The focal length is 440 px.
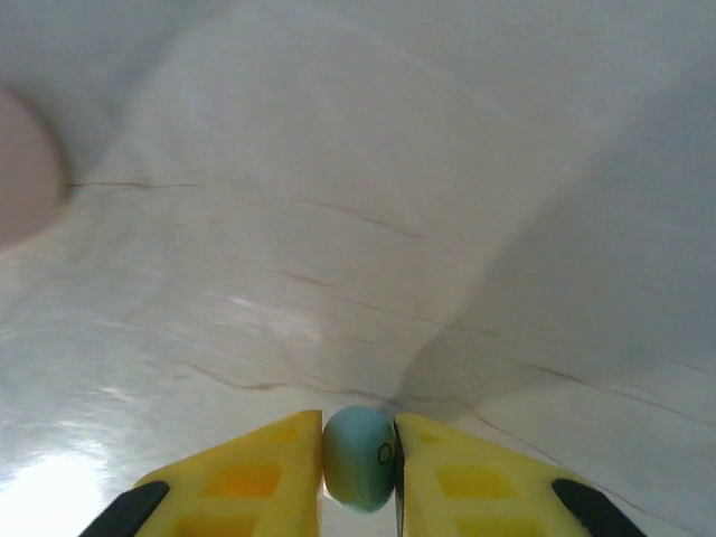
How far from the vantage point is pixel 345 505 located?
0.09 metres

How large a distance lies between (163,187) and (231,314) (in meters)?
0.03

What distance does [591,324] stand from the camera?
0.08 metres

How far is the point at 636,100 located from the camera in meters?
0.07

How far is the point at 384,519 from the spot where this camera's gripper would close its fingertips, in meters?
0.03

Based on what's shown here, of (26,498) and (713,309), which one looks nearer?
(713,309)

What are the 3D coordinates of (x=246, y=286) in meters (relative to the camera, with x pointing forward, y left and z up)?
(0.098, 0.024, -0.004)

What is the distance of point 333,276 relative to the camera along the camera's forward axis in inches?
3.62

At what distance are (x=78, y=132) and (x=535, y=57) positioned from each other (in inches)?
3.70

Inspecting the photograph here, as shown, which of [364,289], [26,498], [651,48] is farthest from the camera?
[26,498]

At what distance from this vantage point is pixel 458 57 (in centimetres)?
7.3

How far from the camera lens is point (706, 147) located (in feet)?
0.22

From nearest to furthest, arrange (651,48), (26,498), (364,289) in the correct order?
(651,48), (364,289), (26,498)

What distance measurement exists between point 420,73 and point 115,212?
7.4 cm

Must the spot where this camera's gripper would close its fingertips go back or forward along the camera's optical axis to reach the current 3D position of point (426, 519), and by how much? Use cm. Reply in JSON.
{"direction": "back", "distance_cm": 3.8}

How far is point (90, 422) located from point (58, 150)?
0.258 feet

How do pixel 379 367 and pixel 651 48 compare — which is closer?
pixel 651 48

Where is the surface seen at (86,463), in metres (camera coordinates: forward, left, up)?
(0.136, 0.083, -0.061)

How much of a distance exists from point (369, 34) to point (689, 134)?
54 mm

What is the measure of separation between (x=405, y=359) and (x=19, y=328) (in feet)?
0.36

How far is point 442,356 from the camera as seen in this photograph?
0.09m

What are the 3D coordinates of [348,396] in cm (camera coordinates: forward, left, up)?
(10.1, 0.1, -2.9)

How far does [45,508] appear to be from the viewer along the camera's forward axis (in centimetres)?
15.0

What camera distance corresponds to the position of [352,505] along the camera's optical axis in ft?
0.28

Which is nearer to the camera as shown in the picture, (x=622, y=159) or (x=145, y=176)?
(x=622, y=159)

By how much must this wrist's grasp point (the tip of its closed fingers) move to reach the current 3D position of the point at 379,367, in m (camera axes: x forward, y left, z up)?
(0.004, -0.004, 0.014)

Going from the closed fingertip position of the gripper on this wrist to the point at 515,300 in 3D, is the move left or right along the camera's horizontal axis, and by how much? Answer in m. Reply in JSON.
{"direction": "right", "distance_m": 0.029}
